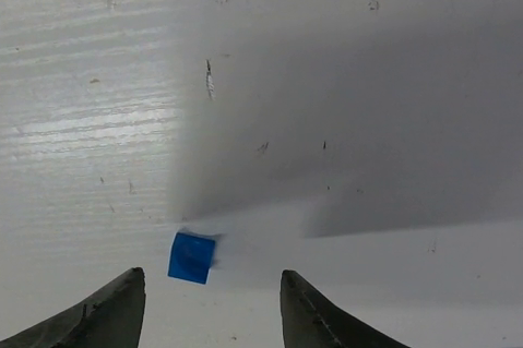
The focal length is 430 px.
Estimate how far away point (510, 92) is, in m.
0.122
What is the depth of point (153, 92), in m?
0.135
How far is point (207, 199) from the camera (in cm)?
15.7
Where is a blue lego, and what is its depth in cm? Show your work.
Location: (191, 258)
Edges: (187, 281), (198, 233)
Apparent size = sqrt((198 - 187)^2 + (281 - 233)^2) = 49 px
Physical size: about 2.0 cm
Distance = focal length * physical size / apparent size = 430 * 2.0 / 49 = 17.6 cm
